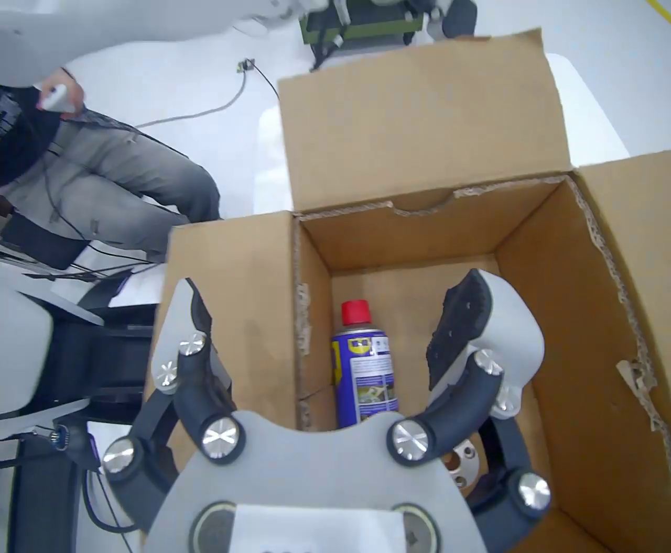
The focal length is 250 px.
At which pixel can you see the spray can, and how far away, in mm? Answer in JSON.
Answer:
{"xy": [360, 361], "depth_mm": 255}

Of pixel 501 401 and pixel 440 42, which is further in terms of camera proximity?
pixel 440 42

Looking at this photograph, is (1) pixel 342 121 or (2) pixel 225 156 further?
(2) pixel 225 156

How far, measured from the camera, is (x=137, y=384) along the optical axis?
0.635 m

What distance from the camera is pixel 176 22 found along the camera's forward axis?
6.183ft

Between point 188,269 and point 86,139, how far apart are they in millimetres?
751

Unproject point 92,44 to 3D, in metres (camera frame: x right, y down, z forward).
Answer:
(-2.132, -2.042, 1.988)

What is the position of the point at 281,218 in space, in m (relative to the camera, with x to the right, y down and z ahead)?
(-0.041, -0.044, 0.220)

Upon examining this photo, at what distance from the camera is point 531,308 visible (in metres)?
0.253

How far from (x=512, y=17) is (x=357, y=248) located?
2065 millimetres

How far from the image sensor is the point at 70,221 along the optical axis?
61.8cm

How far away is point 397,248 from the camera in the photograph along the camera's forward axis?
0.967ft

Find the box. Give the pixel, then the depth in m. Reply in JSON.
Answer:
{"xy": [420, 131], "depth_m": 0.201}

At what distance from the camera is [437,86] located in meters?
0.197

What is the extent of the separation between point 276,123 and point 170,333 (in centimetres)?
50.0

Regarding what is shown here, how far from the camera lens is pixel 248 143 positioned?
1.321 metres

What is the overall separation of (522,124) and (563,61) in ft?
1.435

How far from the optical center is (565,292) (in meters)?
0.202
